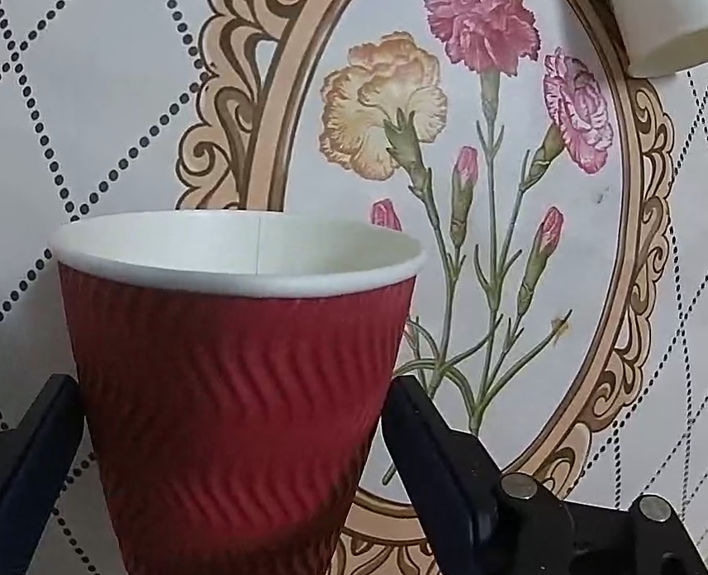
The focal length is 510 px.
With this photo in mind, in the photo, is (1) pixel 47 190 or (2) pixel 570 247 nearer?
(1) pixel 47 190

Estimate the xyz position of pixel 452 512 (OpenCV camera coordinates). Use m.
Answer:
(0.018, 0.037, 0.078)

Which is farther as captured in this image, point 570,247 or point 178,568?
point 570,247

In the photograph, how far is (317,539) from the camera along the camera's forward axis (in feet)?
0.348

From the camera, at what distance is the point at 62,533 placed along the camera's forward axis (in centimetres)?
15.4

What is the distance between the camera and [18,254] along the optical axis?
13.9 cm

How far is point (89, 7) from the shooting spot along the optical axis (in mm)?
134

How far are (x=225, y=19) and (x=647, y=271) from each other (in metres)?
0.202

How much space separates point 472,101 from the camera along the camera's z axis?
0.172 m

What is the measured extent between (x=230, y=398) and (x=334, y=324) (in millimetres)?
21

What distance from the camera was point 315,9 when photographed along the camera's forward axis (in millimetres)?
154

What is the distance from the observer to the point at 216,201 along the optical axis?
0.505ft

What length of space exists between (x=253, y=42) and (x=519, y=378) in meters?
0.156

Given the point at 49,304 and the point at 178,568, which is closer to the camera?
the point at 178,568

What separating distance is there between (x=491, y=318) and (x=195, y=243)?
10.8 cm

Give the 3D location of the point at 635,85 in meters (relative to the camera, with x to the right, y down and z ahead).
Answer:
(0.134, -0.085, 0.194)

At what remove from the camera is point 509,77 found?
175 millimetres

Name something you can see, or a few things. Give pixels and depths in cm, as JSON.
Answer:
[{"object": "red ribbed paper cup", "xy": [236, 416], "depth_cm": 8.2}]
